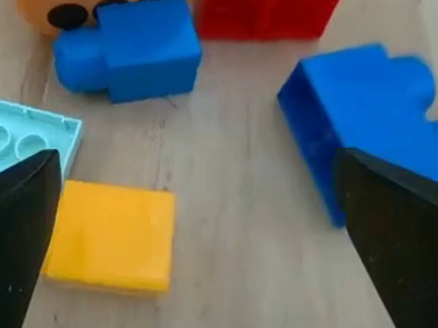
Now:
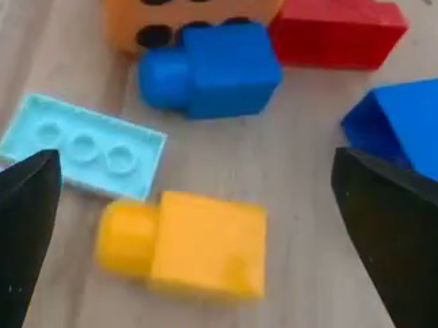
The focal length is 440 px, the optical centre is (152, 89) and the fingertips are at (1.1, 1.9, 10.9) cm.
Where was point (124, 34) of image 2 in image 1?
[35, 16]
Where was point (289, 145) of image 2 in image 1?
[220, 124]
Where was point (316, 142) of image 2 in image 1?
[250, 120]
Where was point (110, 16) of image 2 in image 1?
out of view
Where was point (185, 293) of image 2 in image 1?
[93, 287]
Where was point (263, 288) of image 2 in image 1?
[169, 280]
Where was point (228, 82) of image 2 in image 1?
[146, 61]
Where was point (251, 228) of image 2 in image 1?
[159, 215]
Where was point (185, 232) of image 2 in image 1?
[87, 223]
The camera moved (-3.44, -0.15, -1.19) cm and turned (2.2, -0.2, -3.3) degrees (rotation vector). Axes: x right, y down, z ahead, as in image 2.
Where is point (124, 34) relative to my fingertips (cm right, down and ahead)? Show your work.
Same point in image 1: (35, 16)
Lens distortion: small
Without the rotation = (35, 16) rotated by (-2.2, 0.2, 3.3) degrees = (41, 27)
Shift in x = 41 - 124 = -83 px
Pixels from centre = 41 - 152 = -111 px
Depth = (focal length * move right - pixels from centre * move ahead) / shift = (440 * (-3.44) - (-111) * (-1.19)) / (-83) = (-1513.6 - 132.09) / (-83) = -1645.69 / (-83) = 19.8 cm
Right of the camera = (x - centre x) * depth / focal length = (124 - 152) * 19.8 / 440 = -1.3 cm
Down from the camera = (y - centre y) * depth / focal length = (34 - 89) * 19.8 / 440 = -2.5 cm
Offset = (right, down, depth) - fingertips = (-1.3, -2.5, 19.8) - (1.1, 1.9, 10.9) = (-2.4, -4.4, 8.9) cm
Between the fingers? no
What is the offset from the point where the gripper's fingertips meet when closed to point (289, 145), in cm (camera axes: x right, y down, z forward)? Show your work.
Same point in image 1: (220, 124)
Lens distortion: small
Without the rotation = (220, 124) rotated by (-2.2, 0.2, 3.3) degrees = (219, 145)
Shift in x = 219 - 289 = -70 px
Pixels from centre = 219 - 152 = 67 px
Depth = (focal length * move right - pixels from centre * move ahead) / shift = (440 * (-3.44) - 67 * (-1.19)) / (-70) = (-1513.6 - (-79.73)) / (-70) = -1433.87 / (-70) = 20.5 cm
Right of the camera = (x - centre x) * depth / focal length = (289 - 152) * 20.5 / 440 = 6.4 cm
Down from the camera = (y - centre y) * depth / focal length = (145 - 89) * 20.5 / 440 = 2.6 cm
Offset = (right, down, depth) - fingertips = (6.4, 2.6, 20.5) - (1.1, 1.9, 10.9) = (5.3, 0.7, 9.6) cm
Between the fingers? no
